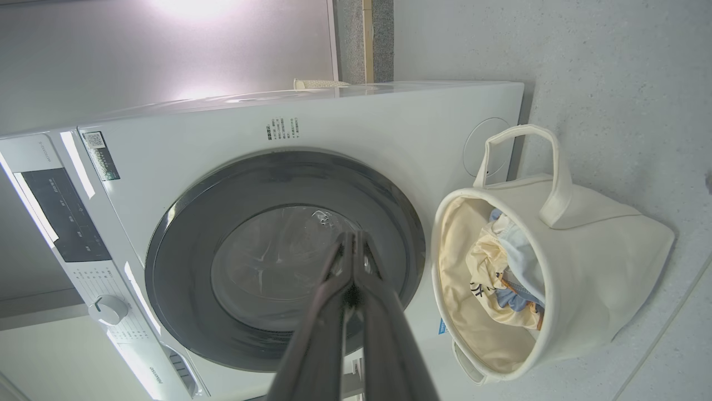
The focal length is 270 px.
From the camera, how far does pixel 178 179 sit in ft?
1.322

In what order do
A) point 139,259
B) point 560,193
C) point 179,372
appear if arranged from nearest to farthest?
point 560,193
point 139,259
point 179,372

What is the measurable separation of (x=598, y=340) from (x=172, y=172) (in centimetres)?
60.6

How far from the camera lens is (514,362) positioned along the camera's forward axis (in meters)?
0.427

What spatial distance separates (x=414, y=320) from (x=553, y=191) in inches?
17.69

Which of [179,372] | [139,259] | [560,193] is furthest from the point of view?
[179,372]

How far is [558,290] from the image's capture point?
28.0 cm

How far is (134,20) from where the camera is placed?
979mm

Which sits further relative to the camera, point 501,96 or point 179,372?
point 179,372

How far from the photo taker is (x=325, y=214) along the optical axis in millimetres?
507

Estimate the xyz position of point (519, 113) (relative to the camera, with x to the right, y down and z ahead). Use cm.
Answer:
(31.2, -16.2, 50.6)

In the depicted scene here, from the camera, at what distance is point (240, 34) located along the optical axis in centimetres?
114.2

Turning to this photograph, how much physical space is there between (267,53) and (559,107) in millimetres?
1144

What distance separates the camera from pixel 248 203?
1.356ft

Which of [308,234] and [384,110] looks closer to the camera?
[384,110]

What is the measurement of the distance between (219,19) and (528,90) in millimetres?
1179

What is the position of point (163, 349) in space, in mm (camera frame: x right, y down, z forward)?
(-380, 300, 538)

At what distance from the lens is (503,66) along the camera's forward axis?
22.33 inches

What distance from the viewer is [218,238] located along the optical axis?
433 millimetres

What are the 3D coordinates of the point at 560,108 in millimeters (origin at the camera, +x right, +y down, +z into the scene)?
(359, -158, 459)

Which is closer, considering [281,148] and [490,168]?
[281,148]

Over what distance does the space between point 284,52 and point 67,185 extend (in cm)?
104.9

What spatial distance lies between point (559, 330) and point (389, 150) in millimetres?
323
